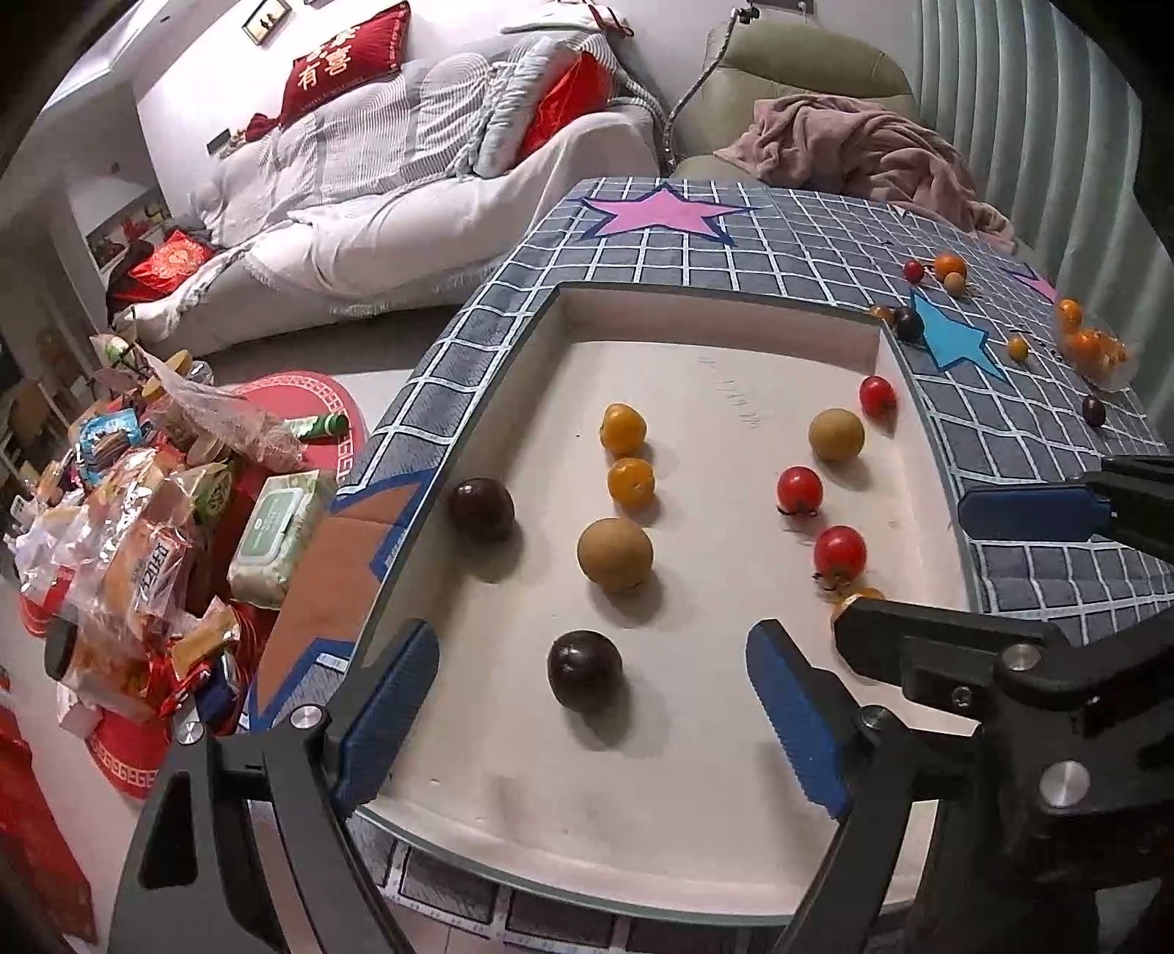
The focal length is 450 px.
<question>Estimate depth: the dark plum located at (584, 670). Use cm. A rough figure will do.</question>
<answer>13 cm</answer>
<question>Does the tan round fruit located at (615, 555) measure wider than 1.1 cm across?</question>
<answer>yes</answer>
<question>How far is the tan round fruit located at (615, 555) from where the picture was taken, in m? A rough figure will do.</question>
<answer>0.16 m</answer>
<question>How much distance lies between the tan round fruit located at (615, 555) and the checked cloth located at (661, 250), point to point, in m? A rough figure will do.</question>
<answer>0.33 m</answer>
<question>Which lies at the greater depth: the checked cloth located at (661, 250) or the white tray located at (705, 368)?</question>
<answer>the checked cloth</answer>
